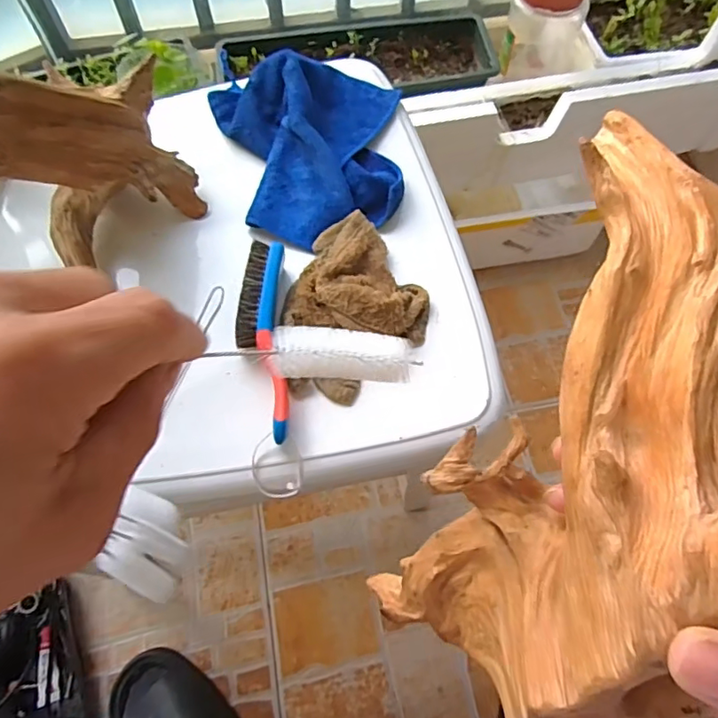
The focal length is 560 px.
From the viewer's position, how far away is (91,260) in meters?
0.451

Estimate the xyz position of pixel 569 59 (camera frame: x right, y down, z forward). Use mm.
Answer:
(355, -507, 917)

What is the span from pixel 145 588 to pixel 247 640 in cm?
47.4

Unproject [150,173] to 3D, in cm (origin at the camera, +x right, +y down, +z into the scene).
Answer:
(-16.7, -14.9, 44.7)

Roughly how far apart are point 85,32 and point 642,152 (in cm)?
106.1

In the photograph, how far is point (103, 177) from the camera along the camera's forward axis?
0.423 metres

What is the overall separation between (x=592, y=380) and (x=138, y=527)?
24.0 cm

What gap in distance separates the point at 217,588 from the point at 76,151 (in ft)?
1.866

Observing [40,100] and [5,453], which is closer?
[5,453]

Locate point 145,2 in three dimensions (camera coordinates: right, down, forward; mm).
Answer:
(-352, -592, 911)

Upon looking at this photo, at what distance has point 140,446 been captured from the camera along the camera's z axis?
0.173 metres

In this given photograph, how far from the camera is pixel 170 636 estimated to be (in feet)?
2.361

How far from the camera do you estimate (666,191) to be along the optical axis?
0.209 meters

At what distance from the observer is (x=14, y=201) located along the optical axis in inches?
28.96

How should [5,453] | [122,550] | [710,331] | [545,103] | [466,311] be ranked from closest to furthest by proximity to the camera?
[5,453]
[710,331]
[122,550]
[466,311]
[545,103]

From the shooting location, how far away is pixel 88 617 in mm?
709

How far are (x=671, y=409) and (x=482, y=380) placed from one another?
239mm

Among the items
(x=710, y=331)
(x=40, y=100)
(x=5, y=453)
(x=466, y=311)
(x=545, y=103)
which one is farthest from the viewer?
(x=545, y=103)

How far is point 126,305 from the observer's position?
0.150 metres

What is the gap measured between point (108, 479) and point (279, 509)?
25.61 inches

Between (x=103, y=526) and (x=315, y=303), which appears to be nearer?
(x=103, y=526)

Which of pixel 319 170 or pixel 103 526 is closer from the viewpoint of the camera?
pixel 103 526

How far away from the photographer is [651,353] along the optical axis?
200 mm
